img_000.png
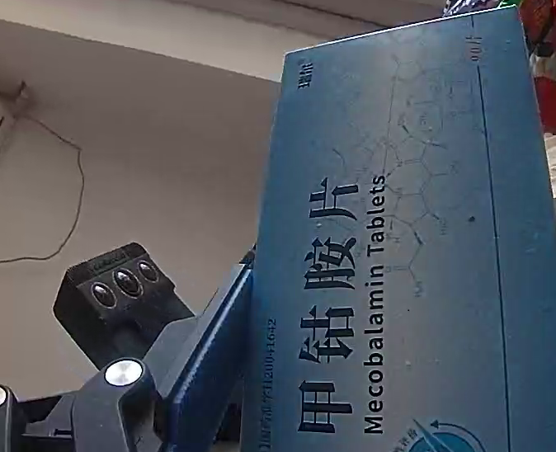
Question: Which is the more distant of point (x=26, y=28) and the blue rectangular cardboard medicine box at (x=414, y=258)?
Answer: Point (x=26, y=28)

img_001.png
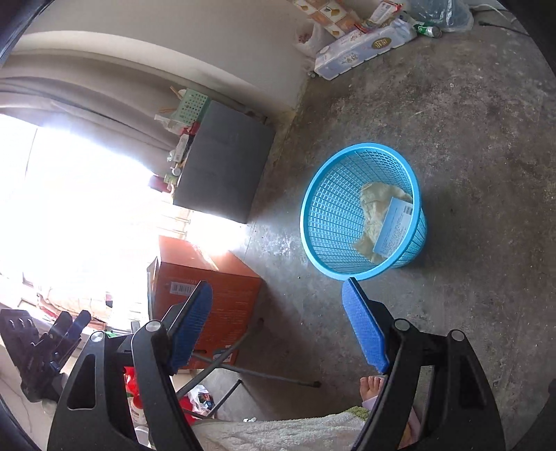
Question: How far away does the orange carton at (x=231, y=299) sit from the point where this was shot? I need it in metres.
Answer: 0.84m

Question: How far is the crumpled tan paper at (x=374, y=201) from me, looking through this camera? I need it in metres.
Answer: 0.45m

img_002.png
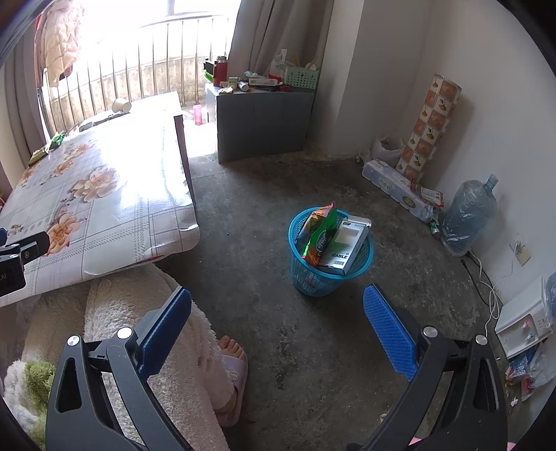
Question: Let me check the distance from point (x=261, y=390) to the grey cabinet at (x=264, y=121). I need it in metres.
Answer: 1.18m

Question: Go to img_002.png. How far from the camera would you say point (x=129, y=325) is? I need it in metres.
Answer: 0.17m

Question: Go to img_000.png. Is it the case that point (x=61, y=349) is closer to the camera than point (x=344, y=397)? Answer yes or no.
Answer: No

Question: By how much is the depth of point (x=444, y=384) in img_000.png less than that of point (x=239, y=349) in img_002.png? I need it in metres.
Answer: 0.44m

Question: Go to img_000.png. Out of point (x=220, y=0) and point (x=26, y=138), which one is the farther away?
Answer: Point (x=26, y=138)

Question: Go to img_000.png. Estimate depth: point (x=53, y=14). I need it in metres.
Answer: 1.61m

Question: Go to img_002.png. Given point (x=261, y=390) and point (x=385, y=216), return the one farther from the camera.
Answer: Point (x=385, y=216)

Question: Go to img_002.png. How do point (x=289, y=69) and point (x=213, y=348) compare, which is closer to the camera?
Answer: Point (x=213, y=348)

